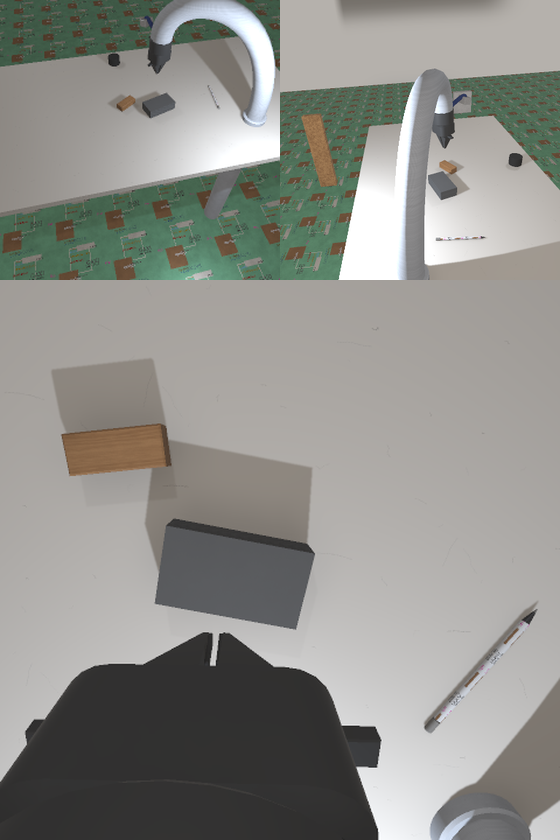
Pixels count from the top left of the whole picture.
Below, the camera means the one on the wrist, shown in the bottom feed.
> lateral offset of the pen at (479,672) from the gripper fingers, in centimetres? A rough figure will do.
Right by 22 cm
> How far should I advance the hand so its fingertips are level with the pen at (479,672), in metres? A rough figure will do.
0.16 m
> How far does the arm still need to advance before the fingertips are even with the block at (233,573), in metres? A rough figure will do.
0.13 m
